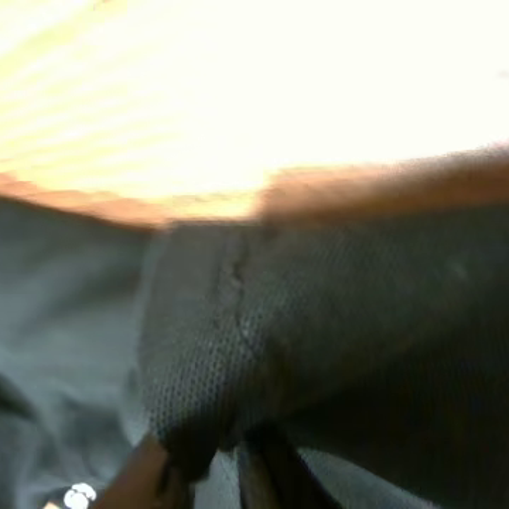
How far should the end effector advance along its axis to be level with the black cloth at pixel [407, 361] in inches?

Still 0.6 in.

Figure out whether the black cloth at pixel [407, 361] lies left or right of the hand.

My answer: right.

